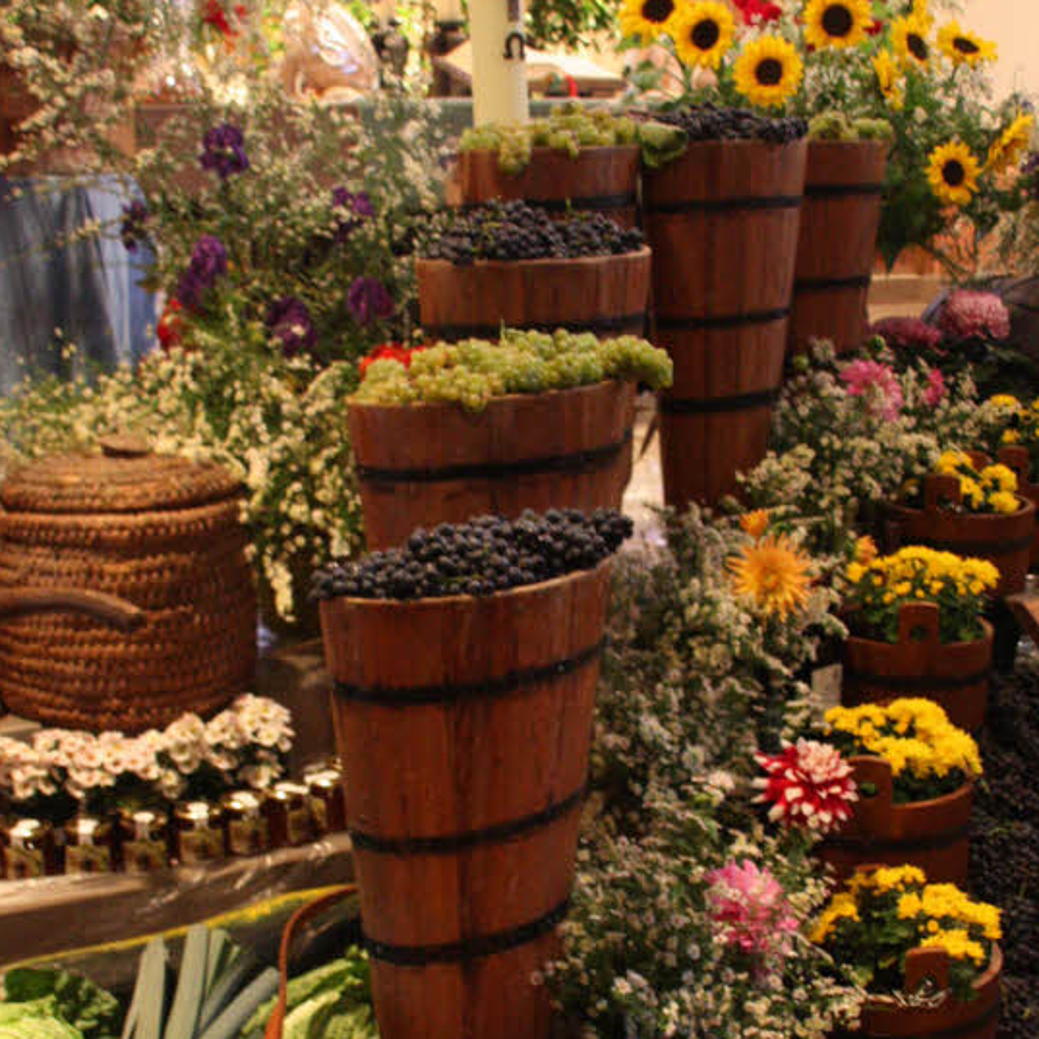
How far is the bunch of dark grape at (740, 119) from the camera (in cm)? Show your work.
Endpoints: (656, 119), (806, 123)
Physical size ≈ 24.8 cm
Apparent size = √((806 − 656)² + (123 − 119)²) = 150 px
Focal length ≈ 1540 px
Distance from the camera = focal length × physical size / apparent size = 1540 × 24.8 / 150 = 254.6 cm
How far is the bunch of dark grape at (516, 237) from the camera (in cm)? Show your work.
Endpoints: (419, 241), (641, 232)
Physical size ≈ 32.0 cm
Apparent size = √((641 − 419)² + (241 − 232)²) = 222 px
Distance from the camera = focal length × physical size / apparent size = 1540 × 32.0 / 222 = 222.0 cm
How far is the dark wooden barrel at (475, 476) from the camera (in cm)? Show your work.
Endpoints: (355, 471), (632, 453)
Physical size ≈ 35.9 cm
Apparent size = √((632 − 355)² + (471 − 453)²) = 278 px
Distance from the camera = focal length × physical size / apparent size = 1540 × 35.9 / 278 = 198.9 cm
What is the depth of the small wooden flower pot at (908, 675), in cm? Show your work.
Endpoints: (842, 666), (991, 666)
Physical size ≈ 25.9 cm
Apparent size = 991 − 842 = 149 px
Distance from the camera = focal length × physical size / apparent size = 1540 × 25.9 / 149 = 267.7 cm
